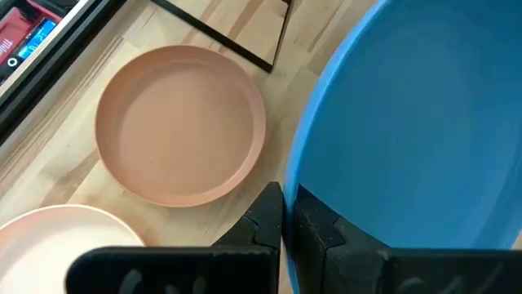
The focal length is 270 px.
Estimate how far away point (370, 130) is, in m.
0.127
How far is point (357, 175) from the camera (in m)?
0.128
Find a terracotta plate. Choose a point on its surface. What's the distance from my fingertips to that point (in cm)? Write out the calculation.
Where the fingertips would meet: at (287, 195), depth ~ 11.0 cm
Terracotta plate: at (181, 122), depth ~ 31.2 cm
Forward = object depth - fingertip depth = 31.2 - 11.0 = 20.2 cm
Right of the fingertips ~ -10.6 cm
Down from the fingertips ~ -5.0 cm
Total distance = sqrt(forward**2 + right**2 + down**2) = sqrt(20.2**2 + (-10.6)**2 + (-5.0)**2) = 23.4 cm
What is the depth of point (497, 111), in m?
0.155
